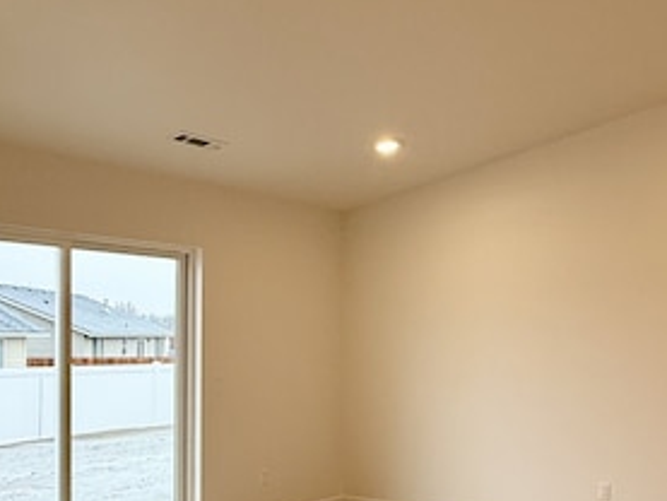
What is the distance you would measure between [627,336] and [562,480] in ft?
3.87

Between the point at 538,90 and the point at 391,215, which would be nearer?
the point at 538,90

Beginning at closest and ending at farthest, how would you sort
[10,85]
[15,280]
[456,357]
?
[10,85] → [15,280] → [456,357]

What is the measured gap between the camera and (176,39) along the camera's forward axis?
3.91 meters

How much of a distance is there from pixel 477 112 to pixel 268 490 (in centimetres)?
335

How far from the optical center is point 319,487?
6511mm

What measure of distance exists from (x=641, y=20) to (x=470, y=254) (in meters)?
2.43

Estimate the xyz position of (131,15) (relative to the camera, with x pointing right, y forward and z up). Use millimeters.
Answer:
(-825, 3696, 991)

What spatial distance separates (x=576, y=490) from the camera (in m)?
5.14

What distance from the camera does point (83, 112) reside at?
4.62 m

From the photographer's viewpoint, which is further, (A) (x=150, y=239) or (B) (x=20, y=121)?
(A) (x=150, y=239)

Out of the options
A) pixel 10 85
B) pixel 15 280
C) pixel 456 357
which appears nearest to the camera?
pixel 10 85

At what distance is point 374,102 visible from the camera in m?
4.74

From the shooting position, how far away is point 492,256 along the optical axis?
584 cm

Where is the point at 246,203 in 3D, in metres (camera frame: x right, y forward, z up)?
(-0.61, 6.19, 0.33)

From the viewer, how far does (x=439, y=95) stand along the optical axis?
15.5 ft

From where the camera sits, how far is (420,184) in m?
6.33

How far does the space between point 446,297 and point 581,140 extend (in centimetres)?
162

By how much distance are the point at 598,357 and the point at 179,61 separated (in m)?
3.23

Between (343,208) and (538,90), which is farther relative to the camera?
(343,208)

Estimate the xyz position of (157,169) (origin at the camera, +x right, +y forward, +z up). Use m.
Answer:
(-1.13, 5.61, 0.51)

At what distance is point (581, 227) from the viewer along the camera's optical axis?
5.34 meters

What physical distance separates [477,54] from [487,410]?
109 inches
